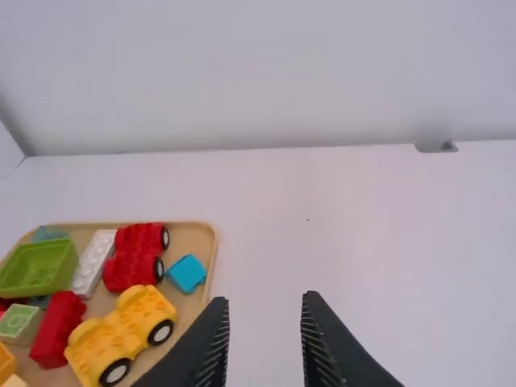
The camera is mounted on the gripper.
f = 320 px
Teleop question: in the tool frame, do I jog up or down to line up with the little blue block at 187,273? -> down
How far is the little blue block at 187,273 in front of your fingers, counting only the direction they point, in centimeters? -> 20.1 cm
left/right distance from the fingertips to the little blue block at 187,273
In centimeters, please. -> 8.5 cm to the left
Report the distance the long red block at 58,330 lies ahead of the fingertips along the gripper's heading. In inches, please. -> 5.4 in
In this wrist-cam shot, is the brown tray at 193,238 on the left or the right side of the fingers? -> left
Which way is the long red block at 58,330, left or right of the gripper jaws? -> left
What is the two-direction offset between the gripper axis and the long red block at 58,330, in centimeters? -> 19.5 cm to the left; 17.0 cm down
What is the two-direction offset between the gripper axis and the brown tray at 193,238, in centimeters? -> 9.3 cm to the left; 15.7 cm down
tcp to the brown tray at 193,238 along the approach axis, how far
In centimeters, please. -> 27.4 cm
